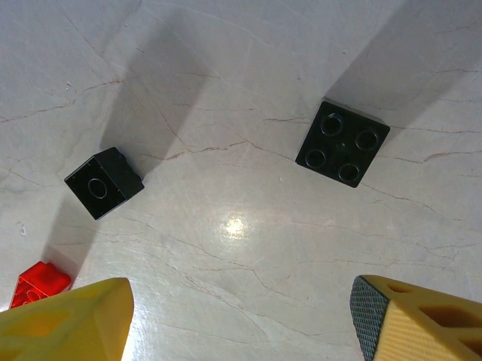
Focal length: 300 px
Q1. A scan reads the image's pixels row by row starting from the bottom. Which does it reach first, the red lego at pixel (41, 282) or the one-stud black brick at pixel (104, 182)?
A1. The red lego.

Q2. From the camera's view, does the red lego at pixel (41, 282) add to the count of things on the gripper's right side?
A2. No.

Q3. If I tell the robot to shift its gripper rightward in the camera frame, will that help it reach the one-stud black brick at pixel (104, 182)?
A3. No.

Q4. Which of the red lego at pixel (41, 282) or the one-stud black brick at pixel (104, 182) leaves more empty space between itself and the top of the image?
A4. The red lego.

